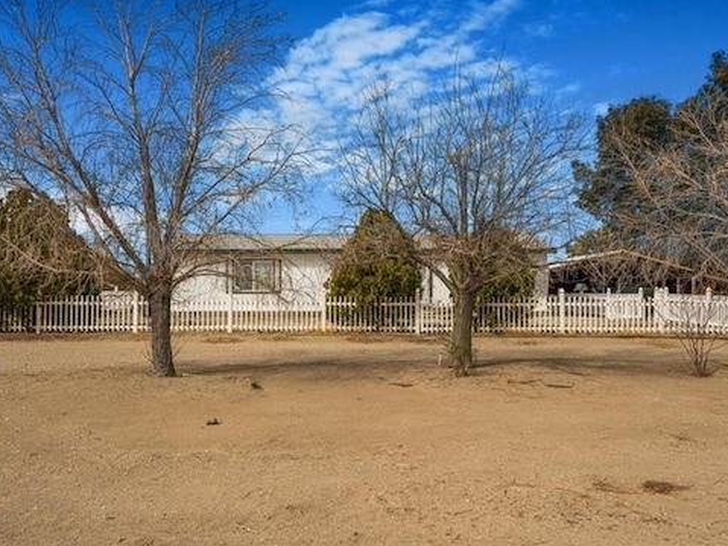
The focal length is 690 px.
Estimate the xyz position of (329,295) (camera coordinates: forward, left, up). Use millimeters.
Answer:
(21570, 1092, -720)

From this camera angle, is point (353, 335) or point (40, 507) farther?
point (353, 335)

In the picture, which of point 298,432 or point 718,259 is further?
point 718,259

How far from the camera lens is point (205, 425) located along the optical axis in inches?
299

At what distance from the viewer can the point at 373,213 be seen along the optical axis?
11547mm

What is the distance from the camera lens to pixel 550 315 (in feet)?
71.4

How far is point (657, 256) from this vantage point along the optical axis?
12294mm

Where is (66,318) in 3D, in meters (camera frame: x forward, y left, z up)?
(20.07, 8.64, -1.33)

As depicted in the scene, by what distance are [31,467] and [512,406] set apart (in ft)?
18.3

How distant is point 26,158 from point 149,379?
358 cm

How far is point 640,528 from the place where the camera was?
4407 mm

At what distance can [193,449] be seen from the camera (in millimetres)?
6551

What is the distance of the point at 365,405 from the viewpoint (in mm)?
8832

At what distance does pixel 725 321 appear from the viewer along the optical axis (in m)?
22.4

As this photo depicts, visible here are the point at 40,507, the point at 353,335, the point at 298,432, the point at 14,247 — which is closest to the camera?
the point at 40,507

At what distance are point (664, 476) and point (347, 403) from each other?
4.26m

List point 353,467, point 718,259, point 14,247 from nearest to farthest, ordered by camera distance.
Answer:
point 353,467
point 14,247
point 718,259

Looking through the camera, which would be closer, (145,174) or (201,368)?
(145,174)

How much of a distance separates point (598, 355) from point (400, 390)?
7281mm

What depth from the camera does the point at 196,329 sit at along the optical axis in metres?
21.1

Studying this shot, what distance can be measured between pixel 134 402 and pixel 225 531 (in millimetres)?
4906

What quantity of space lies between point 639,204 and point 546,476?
9.61 meters

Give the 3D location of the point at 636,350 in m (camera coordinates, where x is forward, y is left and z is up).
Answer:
(16.88, -6.73, -1.92)
